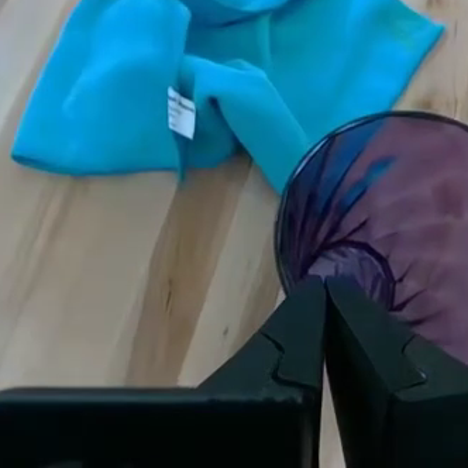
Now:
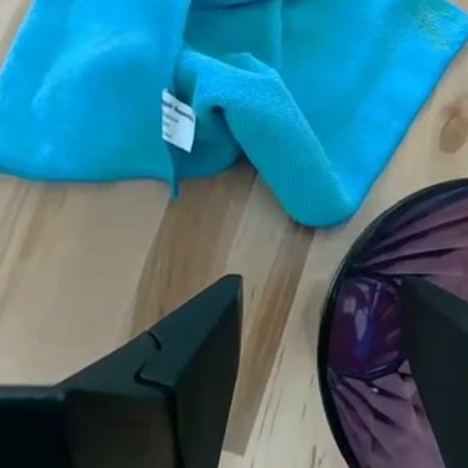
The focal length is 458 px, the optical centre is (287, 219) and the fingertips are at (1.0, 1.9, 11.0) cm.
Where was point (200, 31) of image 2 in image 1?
[202, 45]
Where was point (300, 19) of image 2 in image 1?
[287, 32]
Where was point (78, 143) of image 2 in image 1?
[99, 138]
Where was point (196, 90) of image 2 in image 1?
[195, 86]
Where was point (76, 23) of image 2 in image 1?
[98, 41]
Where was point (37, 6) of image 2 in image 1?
[66, 30]
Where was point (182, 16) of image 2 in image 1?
[184, 29]
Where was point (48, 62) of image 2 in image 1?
[75, 73]
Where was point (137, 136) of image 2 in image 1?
[148, 129]
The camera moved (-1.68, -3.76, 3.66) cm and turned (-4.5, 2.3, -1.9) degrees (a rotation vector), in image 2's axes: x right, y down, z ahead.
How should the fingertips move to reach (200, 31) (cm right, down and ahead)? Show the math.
Match in image 1: (202, 45)
Lens distortion: small
Corrected for the turn = (202, 45) rotated by (4.5, -2.3, 1.9) degrees = (186, -2)
Disparity in y = -2 - 31 = -33 px
Pixels from centre = -2 - 219 = -221 px
Depth = (focal length · move down - pixels from centre · move ahead) / disparity = (458 · (-3.76) - (-221) · 3.66) / (-33) = (-1722.08 - (-808.86)) / (-33) = -913.22 / (-33) = 27.7 cm
Right of the camera = (x - centre x) · depth / focal length = (200 - 287) · 27.7 / 458 = -5.3 cm
Down from the camera = (y - centre y) · depth / focal length = (31 - 219) · 27.7 / 458 = -11.4 cm
From the fingertips = (right, down, depth) - fingertips = (-5.3, -11.4, 27.7) - (1.0, 1.9, 11.0) = (-6.3, -13.3, 16.7) cm
If I closed now, would that point be between the fingertips? no
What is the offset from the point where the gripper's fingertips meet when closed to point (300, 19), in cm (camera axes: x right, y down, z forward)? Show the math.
Match in image 1: (287, 32)
Lens distortion: small
Corrected for the turn = (287, 32) rotated by (4.5, -2.3, 1.9) degrees = (275, -12)
Disparity in y = -12 - 19 = -31 px
Pixels from centre = -12 - 219 = -231 px
Depth = (focal length · move down - pixels from centre · move ahead) / disparity = (458 · (-3.76) - (-231) · 3.66) / (-31) = (-1722.08 - (-845.46)) / (-31) = -876.62 / (-31) = 28.3 cm
Right of the camera = (x - centre x) · depth / focal length = (300 - 287) · 28.3 / 458 = 0.8 cm
Down from the camera = (y - centre y) · depth / focal length = (19 - 219) · 28.3 / 458 = -12.4 cm
From the fingertips = (right, down, depth) - fingertips = (0.8, -12.4, 28.3) - (1.0, 1.9, 11.0) = (-0.2, -14.3, 17.3) cm
If I closed now, would that point be between the fingertips? no
